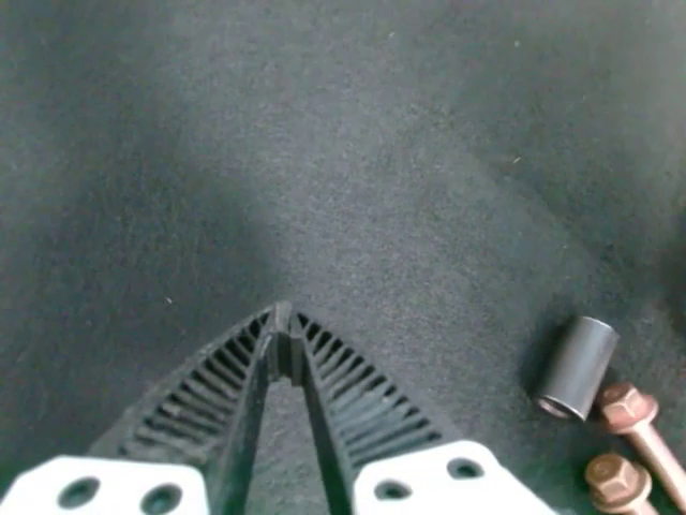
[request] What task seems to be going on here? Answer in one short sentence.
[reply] A gripper seems to be getting ready to pick up small metal parts from a dark surface.
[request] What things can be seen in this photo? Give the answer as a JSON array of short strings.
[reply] ["black ribbed gripper fingers with white mounts", "dark grey metal cylinder", "two copper-coloured bolts", "dark surface"]
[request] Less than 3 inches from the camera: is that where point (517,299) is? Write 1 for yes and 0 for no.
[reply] 0
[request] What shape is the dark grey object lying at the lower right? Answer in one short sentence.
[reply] It is a short cylinder.
